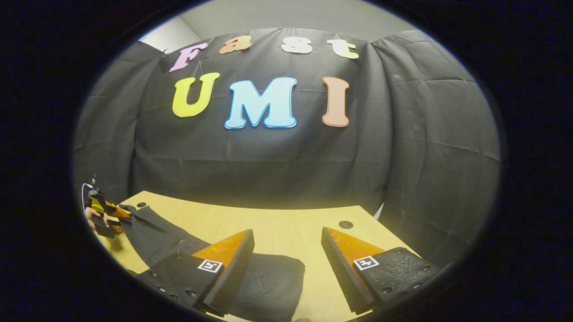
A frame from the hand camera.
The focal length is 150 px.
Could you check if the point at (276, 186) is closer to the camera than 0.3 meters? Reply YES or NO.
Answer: NO
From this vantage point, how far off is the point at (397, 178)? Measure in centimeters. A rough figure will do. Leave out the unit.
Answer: 62
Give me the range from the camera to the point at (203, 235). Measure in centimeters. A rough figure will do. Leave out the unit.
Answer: 32
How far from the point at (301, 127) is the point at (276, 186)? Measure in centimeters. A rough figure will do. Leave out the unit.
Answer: 32
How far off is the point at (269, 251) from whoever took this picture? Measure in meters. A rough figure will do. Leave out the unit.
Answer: 0.31
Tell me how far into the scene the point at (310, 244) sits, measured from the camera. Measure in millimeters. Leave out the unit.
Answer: 346
